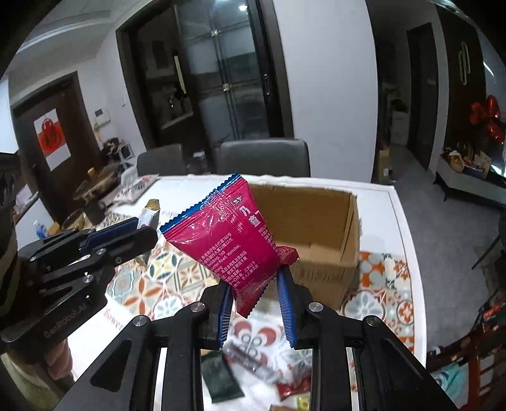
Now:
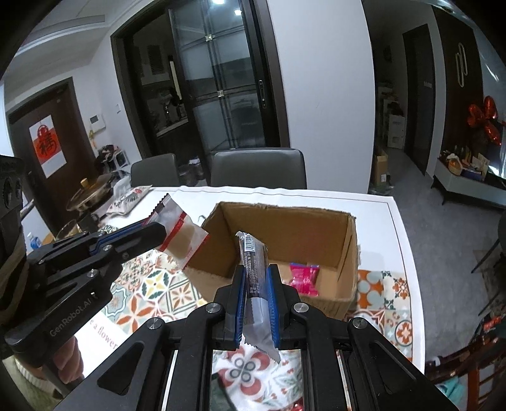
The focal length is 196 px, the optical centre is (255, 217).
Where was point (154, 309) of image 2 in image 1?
[161, 289]
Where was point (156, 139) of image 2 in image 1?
[160, 132]
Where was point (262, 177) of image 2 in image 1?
[268, 166]
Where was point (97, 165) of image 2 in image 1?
[102, 158]
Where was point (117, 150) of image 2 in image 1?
[122, 143]
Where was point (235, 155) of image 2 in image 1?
[241, 145]
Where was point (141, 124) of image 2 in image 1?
[146, 117]
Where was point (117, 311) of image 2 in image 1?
[124, 293]
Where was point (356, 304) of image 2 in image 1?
[358, 283]
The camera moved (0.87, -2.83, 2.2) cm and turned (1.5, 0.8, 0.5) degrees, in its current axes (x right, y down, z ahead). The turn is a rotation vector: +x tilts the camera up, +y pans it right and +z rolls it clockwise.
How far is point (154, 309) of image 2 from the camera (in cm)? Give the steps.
Match in image 1: (161, 289)
Lens distortion: too large to triangulate
Depth by eye ~ 35.3 cm
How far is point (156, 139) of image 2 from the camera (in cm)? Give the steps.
Match in image 1: (160, 132)
Lens distortion: too large to triangulate
Depth by eye ~ 187.2 cm
